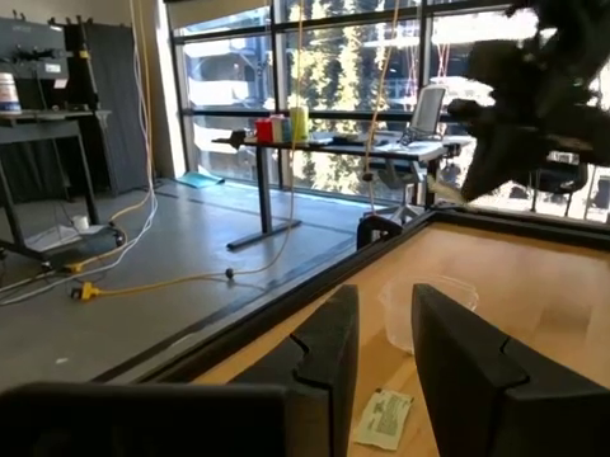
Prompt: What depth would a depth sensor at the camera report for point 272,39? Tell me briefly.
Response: 386 centimeters from the camera.

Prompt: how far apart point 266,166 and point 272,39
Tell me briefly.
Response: Somewhere around 153 centimeters.

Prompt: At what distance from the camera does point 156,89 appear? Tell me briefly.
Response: Roughly 452 centimeters from the viewpoint.

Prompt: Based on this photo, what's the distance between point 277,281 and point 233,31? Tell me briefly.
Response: About 283 centimeters.

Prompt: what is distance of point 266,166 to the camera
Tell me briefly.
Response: The camera is 305 centimeters from point 266,166.

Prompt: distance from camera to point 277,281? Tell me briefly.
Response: Roughly 249 centimeters.

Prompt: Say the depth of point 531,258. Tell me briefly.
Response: Roughly 61 centimeters from the viewpoint.

